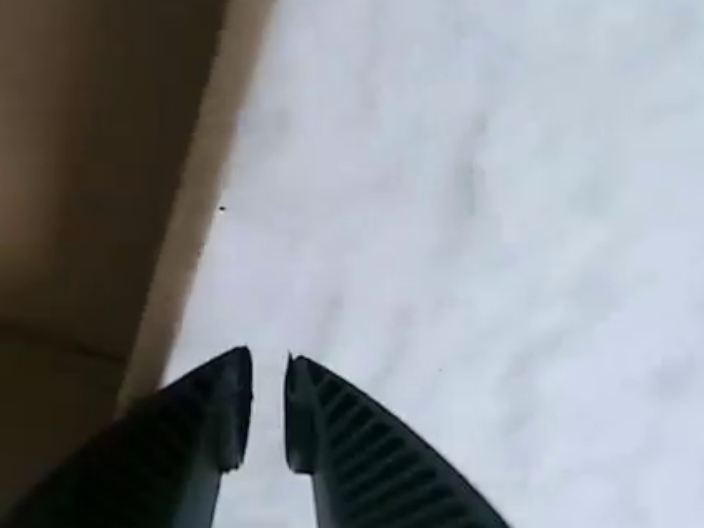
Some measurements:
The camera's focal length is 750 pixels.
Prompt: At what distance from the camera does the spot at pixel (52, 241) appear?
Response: The camera is 15.9 centimetres from the spot at pixel (52, 241).

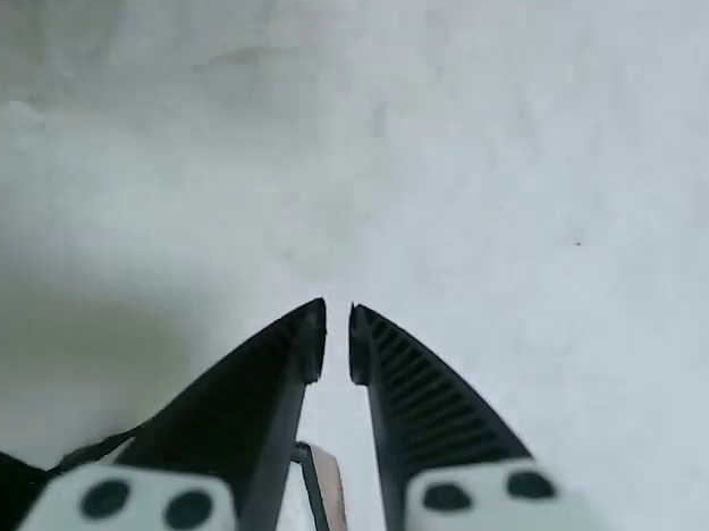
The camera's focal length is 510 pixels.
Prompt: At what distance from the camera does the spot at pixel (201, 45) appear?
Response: The camera is 16.2 centimetres from the spot at pixel (201, 45).

